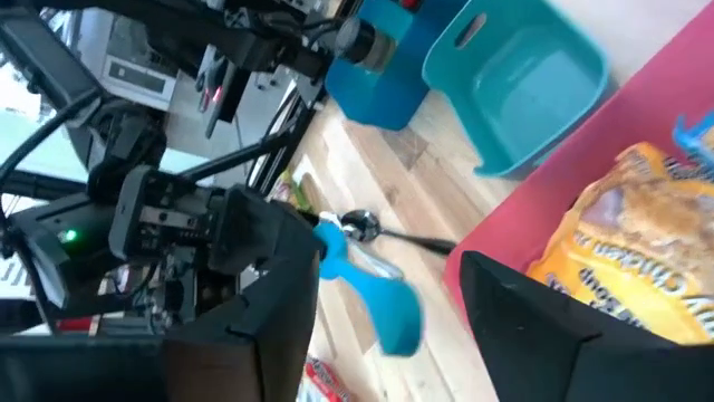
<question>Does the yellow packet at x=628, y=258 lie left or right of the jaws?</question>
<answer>Right.</answer>
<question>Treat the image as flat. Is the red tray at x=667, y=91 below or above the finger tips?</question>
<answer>Above.</answer>
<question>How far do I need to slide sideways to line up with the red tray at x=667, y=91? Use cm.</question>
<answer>Right 15.0 centimetres.</answer>
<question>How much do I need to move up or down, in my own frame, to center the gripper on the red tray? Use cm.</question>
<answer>Up 4.4 centimetres.</answer>
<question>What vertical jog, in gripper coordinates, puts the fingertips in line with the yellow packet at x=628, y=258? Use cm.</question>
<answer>Down 3.7 centimetres.</answer>
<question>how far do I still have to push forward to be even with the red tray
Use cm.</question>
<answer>Roughly 9.9 centimetres.</answer>
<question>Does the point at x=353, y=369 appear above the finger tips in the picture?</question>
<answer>No.</answer>
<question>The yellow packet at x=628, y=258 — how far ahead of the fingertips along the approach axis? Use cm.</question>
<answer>Roughly 7.0 centimetres.</answer>
